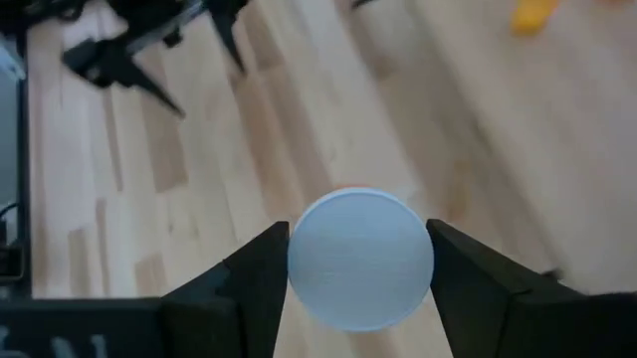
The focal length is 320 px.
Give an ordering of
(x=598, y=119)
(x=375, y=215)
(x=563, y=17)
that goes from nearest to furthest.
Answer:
(x=375, y=215) < (x=598, y=119) < (x=563, y=17)

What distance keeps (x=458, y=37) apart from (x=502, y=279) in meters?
0.409

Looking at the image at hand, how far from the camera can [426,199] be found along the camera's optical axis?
0.346 m

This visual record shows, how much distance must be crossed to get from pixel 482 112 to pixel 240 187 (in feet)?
0.964

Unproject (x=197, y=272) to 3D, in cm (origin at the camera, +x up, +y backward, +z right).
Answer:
(-10.6, -36.9, -14.4)

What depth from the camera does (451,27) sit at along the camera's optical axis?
0.404 metres

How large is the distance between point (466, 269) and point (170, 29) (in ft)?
1.134

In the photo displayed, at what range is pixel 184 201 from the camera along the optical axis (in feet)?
1.314

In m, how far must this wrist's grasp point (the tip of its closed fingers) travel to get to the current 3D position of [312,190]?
0.266

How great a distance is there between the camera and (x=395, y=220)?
3.67 inches

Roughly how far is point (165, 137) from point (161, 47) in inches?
6.23

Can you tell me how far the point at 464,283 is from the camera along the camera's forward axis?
0.077m

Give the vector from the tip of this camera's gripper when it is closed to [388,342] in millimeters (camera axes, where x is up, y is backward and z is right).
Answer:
(-139, -202, 53)

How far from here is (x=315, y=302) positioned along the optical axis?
0.096m

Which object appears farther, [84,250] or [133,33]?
[84,250]

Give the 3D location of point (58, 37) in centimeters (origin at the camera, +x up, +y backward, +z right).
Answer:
(24.2, -54.1, -44.8)

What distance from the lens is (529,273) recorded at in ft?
0.222

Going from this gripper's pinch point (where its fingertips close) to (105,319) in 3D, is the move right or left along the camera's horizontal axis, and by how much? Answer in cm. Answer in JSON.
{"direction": "left", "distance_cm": 3.5}

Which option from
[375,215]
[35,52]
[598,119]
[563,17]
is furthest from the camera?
[35,52]

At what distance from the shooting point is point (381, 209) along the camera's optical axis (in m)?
0.093

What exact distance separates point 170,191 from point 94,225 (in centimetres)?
11.2

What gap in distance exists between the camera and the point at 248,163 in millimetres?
400

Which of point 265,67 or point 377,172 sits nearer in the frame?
point 377,172

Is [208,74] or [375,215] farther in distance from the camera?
[208,74]

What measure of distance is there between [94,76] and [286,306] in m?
0.294

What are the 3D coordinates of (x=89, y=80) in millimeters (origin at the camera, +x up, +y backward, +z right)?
(95, -302, -221)

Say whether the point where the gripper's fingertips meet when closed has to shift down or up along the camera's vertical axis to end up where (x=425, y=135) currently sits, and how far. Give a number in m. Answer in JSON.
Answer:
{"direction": "up", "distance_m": 0.069}
